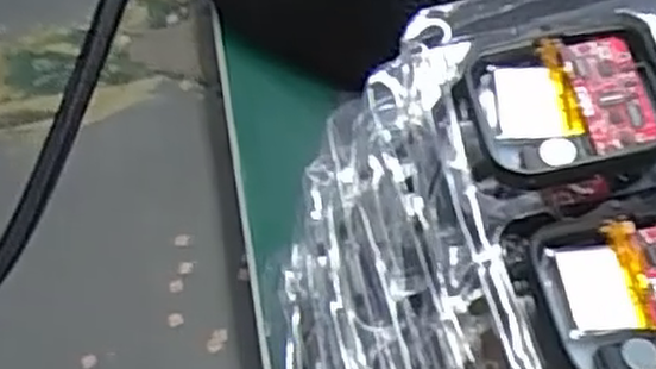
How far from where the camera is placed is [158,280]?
1.163m

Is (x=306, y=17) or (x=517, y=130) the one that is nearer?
(x=517, y=130)

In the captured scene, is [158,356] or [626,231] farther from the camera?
[158,356]

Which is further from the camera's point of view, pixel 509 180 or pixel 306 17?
pixel 306 17

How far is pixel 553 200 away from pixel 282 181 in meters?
0.174

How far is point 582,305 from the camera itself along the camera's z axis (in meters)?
0.172

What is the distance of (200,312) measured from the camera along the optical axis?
1.100 metres

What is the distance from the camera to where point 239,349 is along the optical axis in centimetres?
107.4

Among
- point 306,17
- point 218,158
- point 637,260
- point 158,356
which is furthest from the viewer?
point 218,158

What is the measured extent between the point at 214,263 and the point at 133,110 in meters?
0.279

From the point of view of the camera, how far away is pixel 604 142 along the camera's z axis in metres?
0.189

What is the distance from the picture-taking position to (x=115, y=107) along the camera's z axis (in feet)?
4.305

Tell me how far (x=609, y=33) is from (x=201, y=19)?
1.179 m

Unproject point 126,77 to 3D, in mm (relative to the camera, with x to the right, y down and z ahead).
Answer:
(-272, -146, 1313)

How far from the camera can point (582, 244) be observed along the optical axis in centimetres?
17.8

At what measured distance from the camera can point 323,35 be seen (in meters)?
0.353

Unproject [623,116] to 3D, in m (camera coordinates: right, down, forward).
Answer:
(0.064, -0.015, 0.191)

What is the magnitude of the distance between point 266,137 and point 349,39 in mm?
49

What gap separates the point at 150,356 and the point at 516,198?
967 millimetres

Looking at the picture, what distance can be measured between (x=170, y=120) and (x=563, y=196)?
1146 mm

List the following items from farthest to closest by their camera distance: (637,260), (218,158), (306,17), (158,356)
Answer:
(218,158), (158,356), (306,17), (637,260)

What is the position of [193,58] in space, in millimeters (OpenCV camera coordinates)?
(-185, -176, 1328)

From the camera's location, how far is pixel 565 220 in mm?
179
